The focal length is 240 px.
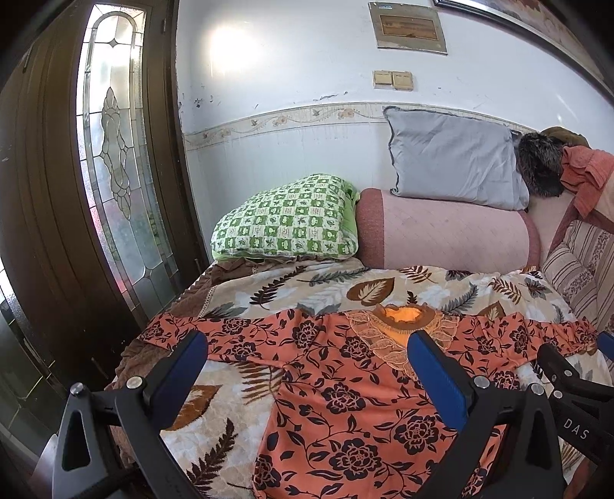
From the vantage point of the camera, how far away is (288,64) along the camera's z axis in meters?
0.777

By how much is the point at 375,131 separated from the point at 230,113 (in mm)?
690

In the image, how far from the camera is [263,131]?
960 millimetres

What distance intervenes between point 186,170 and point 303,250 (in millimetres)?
803

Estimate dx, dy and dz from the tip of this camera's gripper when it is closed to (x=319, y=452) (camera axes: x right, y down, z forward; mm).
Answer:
(22, 249, 139)

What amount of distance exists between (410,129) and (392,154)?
13.2 centimetres

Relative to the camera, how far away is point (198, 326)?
54.6 cm

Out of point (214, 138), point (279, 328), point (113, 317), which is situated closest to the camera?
point (279, 328)

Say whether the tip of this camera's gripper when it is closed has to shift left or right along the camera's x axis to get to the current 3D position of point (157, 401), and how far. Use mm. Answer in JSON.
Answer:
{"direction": "left", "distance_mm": 50}

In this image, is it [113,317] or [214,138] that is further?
[214,138]

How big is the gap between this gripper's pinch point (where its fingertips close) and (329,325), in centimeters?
41.1

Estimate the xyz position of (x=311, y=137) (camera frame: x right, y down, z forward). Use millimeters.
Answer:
(26, -550, 929)

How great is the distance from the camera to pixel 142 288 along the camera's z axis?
2.810ft

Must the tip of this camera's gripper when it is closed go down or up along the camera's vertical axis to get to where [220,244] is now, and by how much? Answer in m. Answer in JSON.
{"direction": "up", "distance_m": 0.101}

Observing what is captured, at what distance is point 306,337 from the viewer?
19.27 inches

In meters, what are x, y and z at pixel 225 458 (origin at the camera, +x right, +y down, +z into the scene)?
(-0.128, 0.312, 0.263)

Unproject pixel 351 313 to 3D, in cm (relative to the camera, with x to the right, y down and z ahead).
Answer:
(11.0, 12.0, 54.7)

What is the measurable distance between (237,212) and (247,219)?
0.079 m

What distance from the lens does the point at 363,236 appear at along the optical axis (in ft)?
2.618

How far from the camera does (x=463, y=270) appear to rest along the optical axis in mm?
696

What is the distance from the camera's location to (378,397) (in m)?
0.350

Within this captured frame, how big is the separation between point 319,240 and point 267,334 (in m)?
0.337

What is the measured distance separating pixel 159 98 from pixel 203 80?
265 millimetres

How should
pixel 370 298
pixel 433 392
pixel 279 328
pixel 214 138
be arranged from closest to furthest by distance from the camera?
pixel 433 392 < pixel 279 328 < pixel 370 298 < pixel 214 138

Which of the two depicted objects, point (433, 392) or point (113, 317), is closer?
point (433, 392)

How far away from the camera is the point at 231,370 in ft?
1.419

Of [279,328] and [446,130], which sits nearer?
[279,328]
